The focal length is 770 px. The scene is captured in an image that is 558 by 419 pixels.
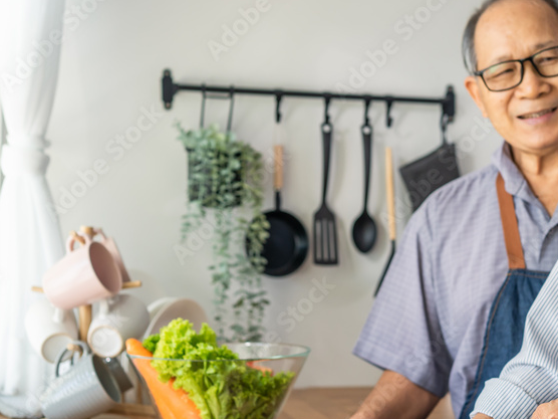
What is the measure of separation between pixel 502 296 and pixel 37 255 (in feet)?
2.87

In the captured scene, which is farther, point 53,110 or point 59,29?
point 53,110

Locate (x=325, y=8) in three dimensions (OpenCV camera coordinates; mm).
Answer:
(130, -557, 2121)

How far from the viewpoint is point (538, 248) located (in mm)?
1285

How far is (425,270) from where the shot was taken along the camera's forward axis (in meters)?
1.37

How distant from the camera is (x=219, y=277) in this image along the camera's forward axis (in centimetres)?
193

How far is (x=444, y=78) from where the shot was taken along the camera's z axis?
2176mm

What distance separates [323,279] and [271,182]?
0.30m

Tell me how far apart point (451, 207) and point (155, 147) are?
2.93 feet

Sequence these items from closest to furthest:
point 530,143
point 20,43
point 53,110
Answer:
point 530,143 → point 20,43 → point 53,110

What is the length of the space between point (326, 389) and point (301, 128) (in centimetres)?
70

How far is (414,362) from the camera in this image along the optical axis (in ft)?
4.31

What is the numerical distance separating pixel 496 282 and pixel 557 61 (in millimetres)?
391

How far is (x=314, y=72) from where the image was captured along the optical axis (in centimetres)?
211

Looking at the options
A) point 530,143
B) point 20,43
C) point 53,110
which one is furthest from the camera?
point 53,110

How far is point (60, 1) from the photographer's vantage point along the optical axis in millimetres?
1671

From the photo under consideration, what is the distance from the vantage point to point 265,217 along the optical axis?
2.04 metres

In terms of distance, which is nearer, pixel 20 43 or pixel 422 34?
pixel 20 43

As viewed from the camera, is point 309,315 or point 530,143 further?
point 309,315

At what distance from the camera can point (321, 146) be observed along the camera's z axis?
2.10 metres

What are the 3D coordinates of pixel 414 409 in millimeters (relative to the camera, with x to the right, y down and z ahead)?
(231, 339, 1295)

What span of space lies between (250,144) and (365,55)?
42 cm

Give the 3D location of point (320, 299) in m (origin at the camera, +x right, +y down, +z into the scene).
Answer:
(0.11, 0.25, 2.08)
